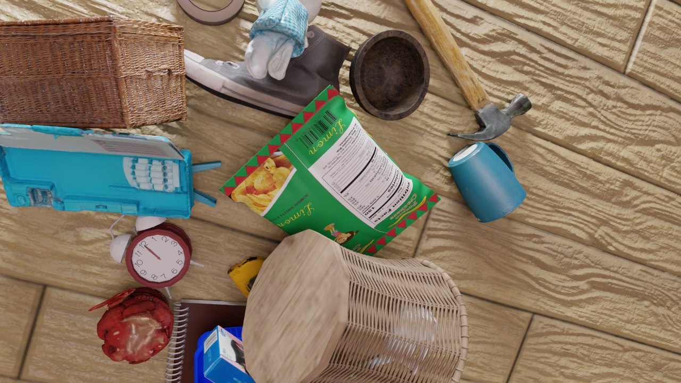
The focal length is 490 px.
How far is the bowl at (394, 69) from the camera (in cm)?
69.3
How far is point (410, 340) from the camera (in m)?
0.713
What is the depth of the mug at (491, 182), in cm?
75.2
